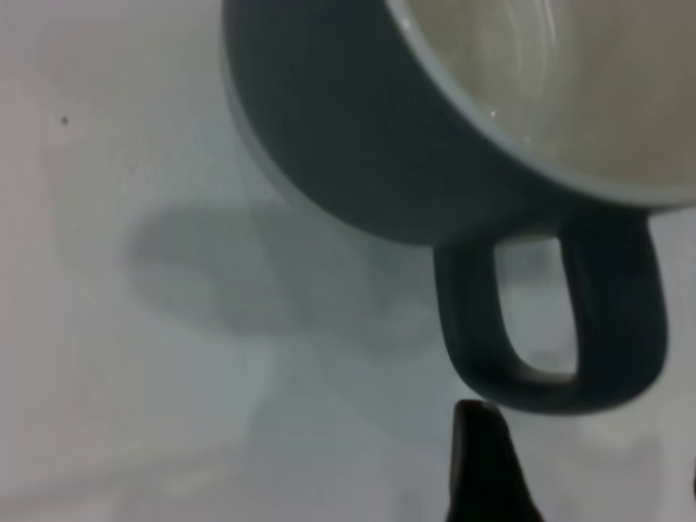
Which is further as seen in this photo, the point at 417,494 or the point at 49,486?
the point at 417,494

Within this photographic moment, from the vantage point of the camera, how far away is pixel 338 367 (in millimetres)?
164

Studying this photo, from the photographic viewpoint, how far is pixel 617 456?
0.614 ft

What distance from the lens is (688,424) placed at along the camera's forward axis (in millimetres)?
192

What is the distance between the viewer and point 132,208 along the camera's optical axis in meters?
0.148

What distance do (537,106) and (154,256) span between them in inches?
4.18

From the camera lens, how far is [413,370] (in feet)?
0.555

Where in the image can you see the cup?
[382,141]

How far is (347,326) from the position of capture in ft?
0.536

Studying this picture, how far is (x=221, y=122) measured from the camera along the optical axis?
15.1 centimetres

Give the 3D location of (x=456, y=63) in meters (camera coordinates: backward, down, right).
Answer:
(-0.171, -0.052, 0.029)

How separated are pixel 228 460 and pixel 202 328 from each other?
0.033 meters

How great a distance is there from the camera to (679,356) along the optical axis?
19.0cm

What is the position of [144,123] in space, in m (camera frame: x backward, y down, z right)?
(-0.147, -0.032, -0.044)

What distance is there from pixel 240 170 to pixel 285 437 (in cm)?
6.5

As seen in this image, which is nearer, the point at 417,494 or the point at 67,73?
the point at 67,73
